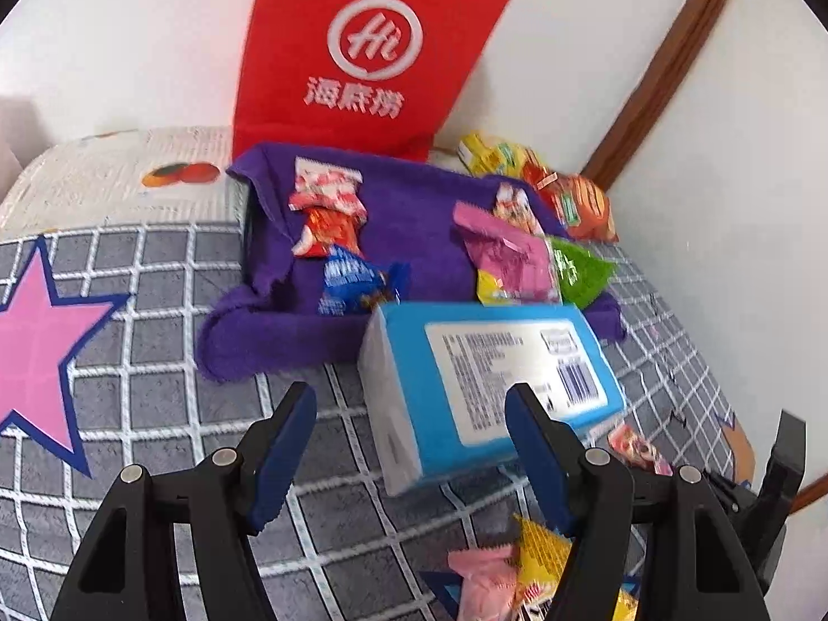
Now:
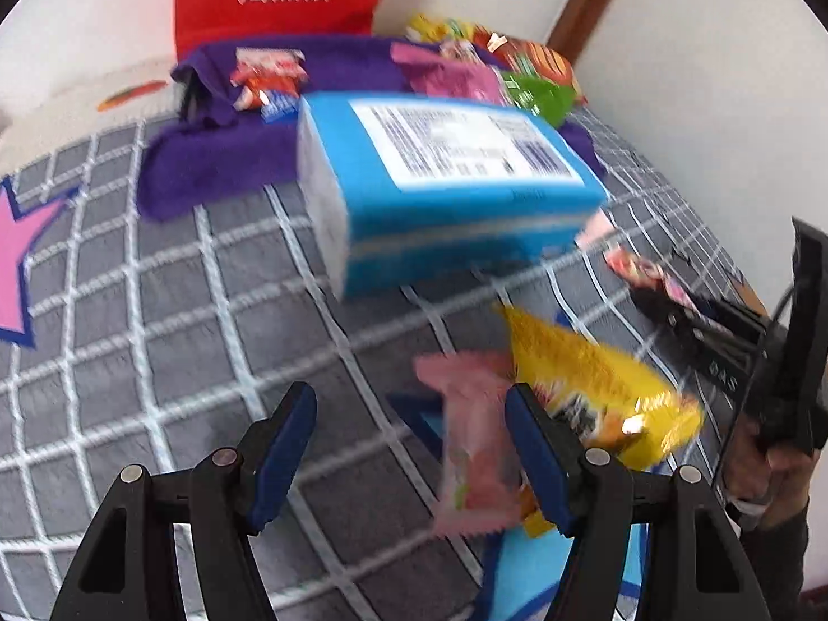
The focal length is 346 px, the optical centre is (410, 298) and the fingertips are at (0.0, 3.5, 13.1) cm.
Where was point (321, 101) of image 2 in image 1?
[397, 319]
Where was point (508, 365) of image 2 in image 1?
[516, 558]
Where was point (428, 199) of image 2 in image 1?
[482, 452]
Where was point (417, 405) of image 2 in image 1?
[442, 579]
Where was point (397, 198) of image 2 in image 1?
[459, 451]
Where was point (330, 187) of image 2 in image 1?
[401, 418]
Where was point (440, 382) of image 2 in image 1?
[465, 571]
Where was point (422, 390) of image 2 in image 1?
[449, 571]
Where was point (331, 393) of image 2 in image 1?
[379, 570]
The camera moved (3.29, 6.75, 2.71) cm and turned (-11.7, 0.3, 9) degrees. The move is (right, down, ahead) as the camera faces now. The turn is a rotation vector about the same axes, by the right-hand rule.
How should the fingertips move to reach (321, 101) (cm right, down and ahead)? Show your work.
Match in image 1: (397, 319)
Lens distortion: too large to triangulate
Estimated depth ~ 13.8 cm
Right of the camera ~ -4.1 cm
Down from the camera ~ -9.1 cm
Offset = (right, down, depth) - fingertips = (-4.1, -9.1, 13.8) - (0.0, 3.5, 13.1) = (-4.1, -12.6, 0.7) cm
If I closed now, would that point be between the fingertips? no
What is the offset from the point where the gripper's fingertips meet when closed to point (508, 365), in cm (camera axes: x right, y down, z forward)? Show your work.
Match in image 1: (516, 558)
Lens distortion: too large to triangulate
Estimated depth ~ 13.5 cm
Right of the camera ~ 4.0 cm
Down from the camera ~ 2.7 cm
Offset = (right, down, depth) - fingertips = (4.0, 2.7, 13.5) - (0.0, 3.5, 13.1) = (4.0, -0.8, 0.4) cm
If I closed now, would that point be between the fingertips? maybe
